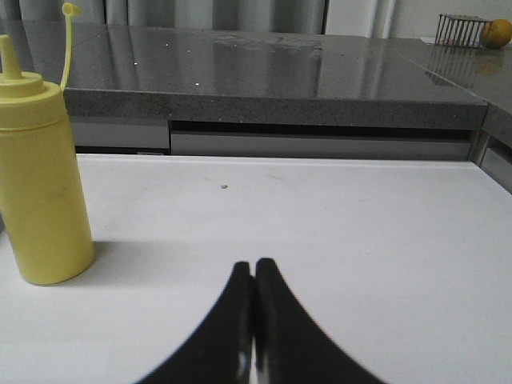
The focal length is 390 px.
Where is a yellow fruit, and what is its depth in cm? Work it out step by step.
Location: (497, 32)
Edges: (496, 19), (496, 48)
Size in pixels = 48 - 19 = 29 px
True size ≈ 6.8 cm
Depth = focal length · true size / size in pixels = 390 · 6.8 / 29 = 91.4 cm
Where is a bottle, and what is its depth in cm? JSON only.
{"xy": [43, 211], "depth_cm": 31.1}
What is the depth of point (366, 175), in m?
0.555
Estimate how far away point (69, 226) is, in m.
0.330
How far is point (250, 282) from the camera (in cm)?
9.7
